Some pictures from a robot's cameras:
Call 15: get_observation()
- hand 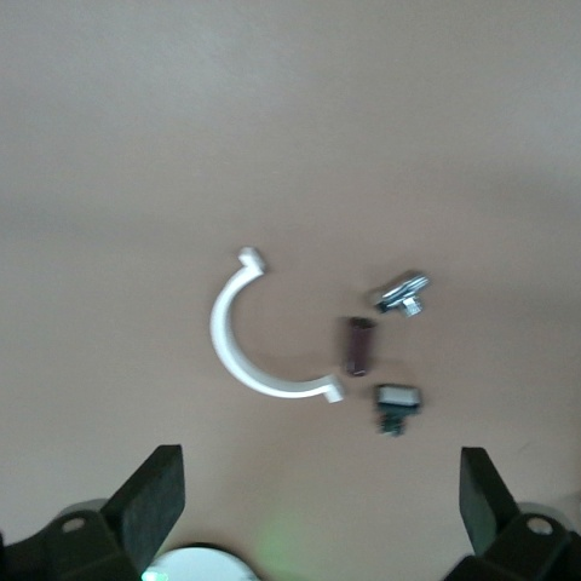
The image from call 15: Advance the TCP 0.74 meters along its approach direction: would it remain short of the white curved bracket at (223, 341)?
nope

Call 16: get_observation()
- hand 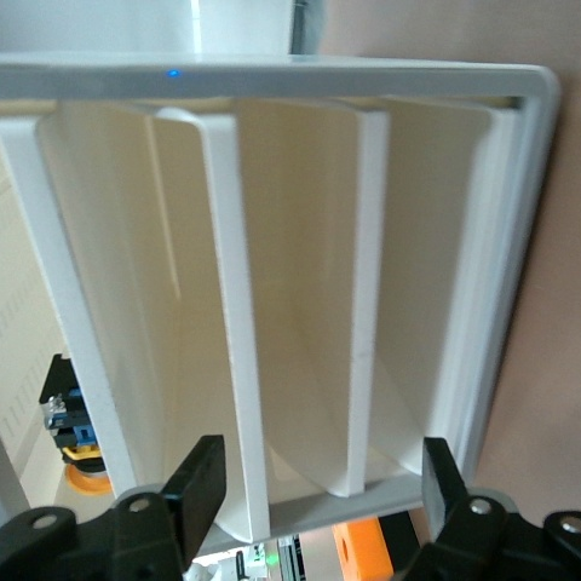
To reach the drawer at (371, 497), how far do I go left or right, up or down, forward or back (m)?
Shift 0.025 meters right, 0.092 meters down and 0.155 meters forward.

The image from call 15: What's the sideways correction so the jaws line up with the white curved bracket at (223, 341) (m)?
0.133 meters left, approximately.

